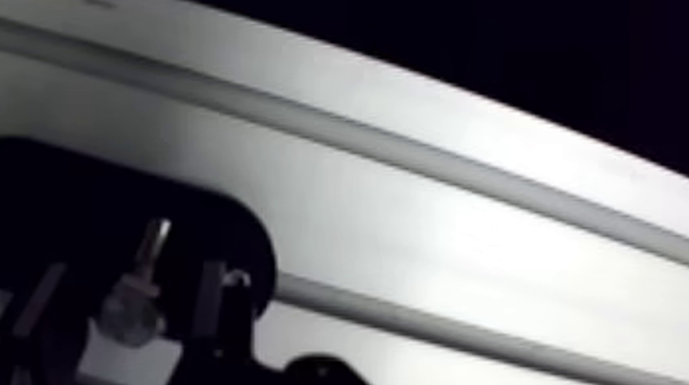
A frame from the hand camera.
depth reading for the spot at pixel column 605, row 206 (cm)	24.2
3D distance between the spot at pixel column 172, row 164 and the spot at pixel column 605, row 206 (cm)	14.0
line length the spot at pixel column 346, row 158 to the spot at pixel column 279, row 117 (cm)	2.4
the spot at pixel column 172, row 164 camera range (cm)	21.9
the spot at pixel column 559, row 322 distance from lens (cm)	24.5
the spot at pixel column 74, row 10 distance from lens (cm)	20.8
